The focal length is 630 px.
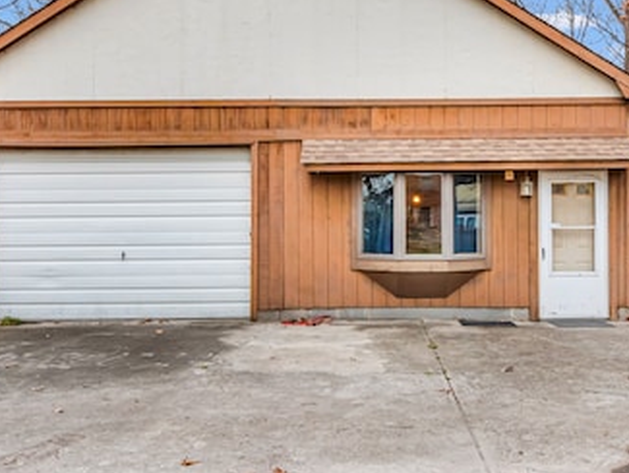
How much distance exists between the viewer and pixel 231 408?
4908 millimetres

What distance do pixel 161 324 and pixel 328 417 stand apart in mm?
4636

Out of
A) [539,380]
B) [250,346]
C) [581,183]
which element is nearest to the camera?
[539,380]

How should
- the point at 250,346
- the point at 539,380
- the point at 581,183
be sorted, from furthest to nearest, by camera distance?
the point at 581,183, the point at 250,346, the point at 539,380

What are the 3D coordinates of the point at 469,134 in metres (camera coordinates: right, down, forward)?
(2.15, -1.40, 8.48)

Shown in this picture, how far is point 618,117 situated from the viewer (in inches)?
329

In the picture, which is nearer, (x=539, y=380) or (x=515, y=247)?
(x=539, y=380)

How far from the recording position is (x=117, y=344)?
7.45 m

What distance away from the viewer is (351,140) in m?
8.59

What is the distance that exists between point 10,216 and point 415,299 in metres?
5.70

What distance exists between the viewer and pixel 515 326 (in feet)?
26.3

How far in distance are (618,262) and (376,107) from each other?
398 cm

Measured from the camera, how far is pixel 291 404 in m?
4.96

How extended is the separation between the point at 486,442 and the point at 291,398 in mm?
1710

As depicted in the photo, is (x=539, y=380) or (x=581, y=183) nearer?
(x=539, y=380)

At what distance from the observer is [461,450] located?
3.89 m

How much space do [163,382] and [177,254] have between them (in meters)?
3.44

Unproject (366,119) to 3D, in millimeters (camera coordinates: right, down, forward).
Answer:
(748, -1621, 8646)

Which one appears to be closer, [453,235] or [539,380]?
[539,380]

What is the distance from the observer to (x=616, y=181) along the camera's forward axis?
8402mm

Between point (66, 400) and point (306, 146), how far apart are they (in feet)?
15.1

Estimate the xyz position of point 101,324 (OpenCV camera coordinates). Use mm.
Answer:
(-2860, 1197, 8798)

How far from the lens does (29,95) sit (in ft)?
29.0
